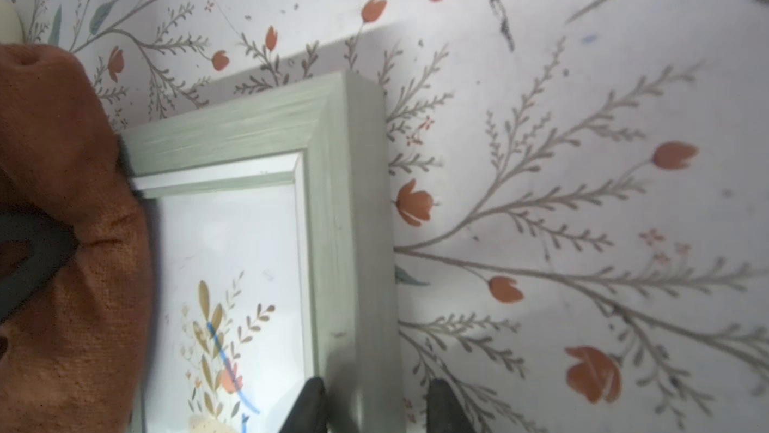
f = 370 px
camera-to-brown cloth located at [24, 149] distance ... 120 millimetres
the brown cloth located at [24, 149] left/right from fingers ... 117 millimetres left
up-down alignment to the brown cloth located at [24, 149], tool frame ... 47 millimetres up
